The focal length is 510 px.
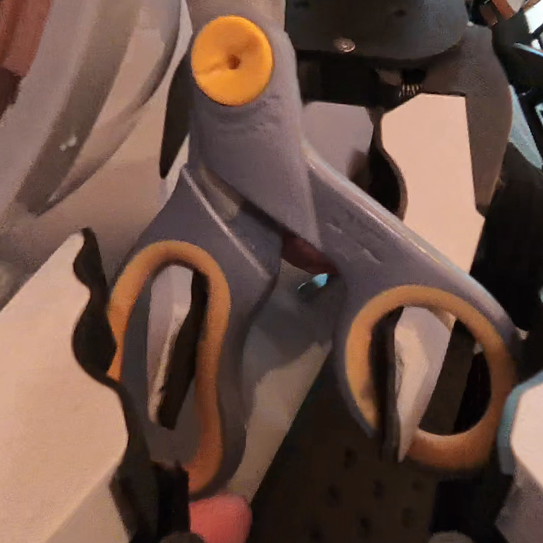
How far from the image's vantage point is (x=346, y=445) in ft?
0.830

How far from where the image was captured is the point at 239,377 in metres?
0.124

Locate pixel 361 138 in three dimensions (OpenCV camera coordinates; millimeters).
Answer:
(32, -46, 175)

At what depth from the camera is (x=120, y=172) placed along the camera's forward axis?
26.1 cm

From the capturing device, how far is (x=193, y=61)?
0.101m

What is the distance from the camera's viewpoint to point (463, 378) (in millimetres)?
289

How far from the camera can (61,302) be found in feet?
0.340

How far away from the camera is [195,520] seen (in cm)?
16.6

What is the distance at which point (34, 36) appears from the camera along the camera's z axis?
0.081 metres

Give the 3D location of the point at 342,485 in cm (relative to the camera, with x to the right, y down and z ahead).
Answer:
(3.6, 10.3, 24.2)

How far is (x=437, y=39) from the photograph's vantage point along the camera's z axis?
151 mm

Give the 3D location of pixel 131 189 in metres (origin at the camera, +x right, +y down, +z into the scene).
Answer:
(-0.068, -0.041, 0.261)
